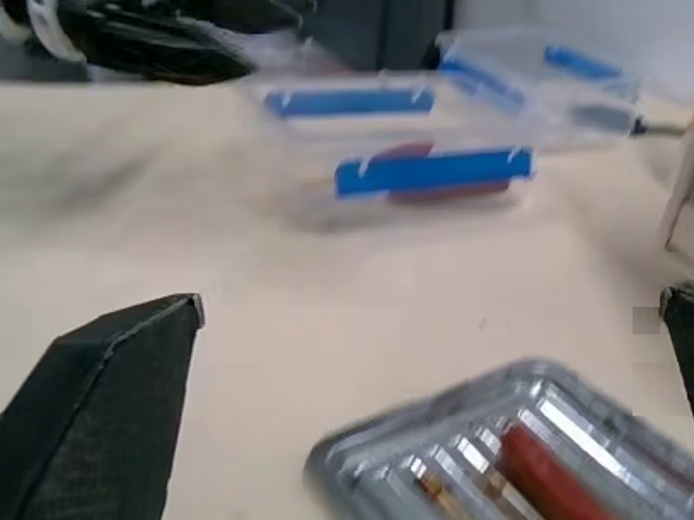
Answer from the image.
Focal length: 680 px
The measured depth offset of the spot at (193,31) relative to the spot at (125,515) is twenty-eight centimetres.
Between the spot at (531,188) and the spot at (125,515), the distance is fifty-one centimetres.
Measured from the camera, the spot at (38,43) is forty centimetres away.
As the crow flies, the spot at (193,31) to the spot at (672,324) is thirty-one centimetres.
